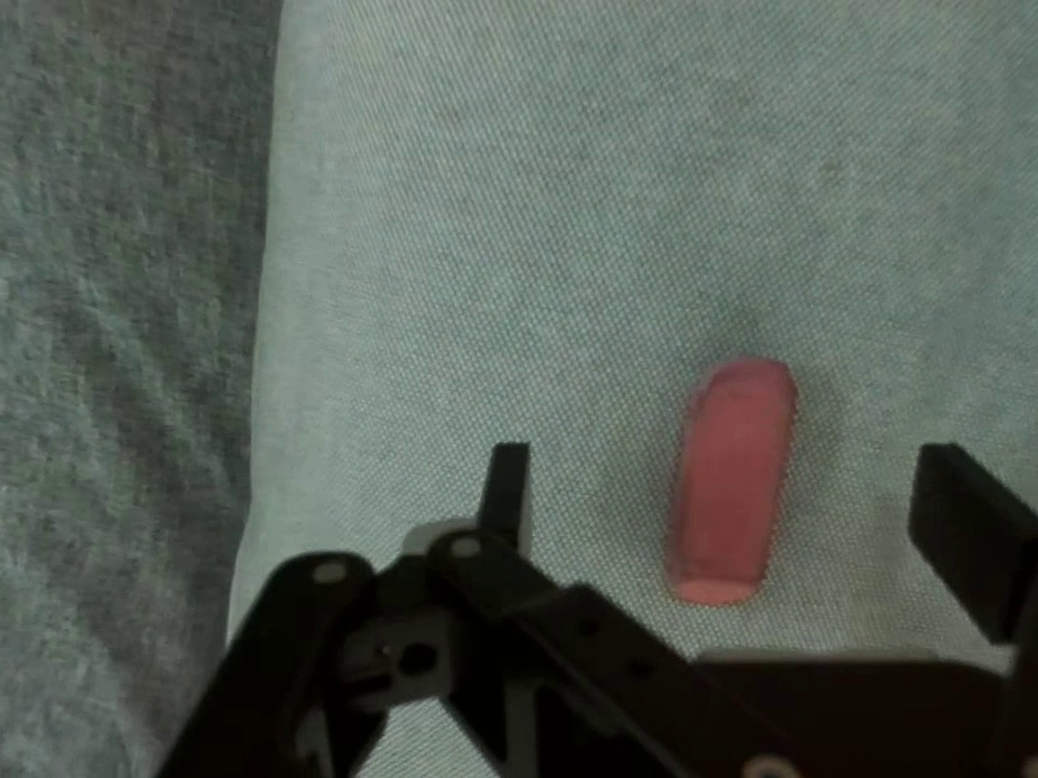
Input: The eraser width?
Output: 24 millimeters
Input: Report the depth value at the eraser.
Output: 176 millimeters
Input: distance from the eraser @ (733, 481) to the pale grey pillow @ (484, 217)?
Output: 80 millimeters
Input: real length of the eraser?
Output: 59 millimeters
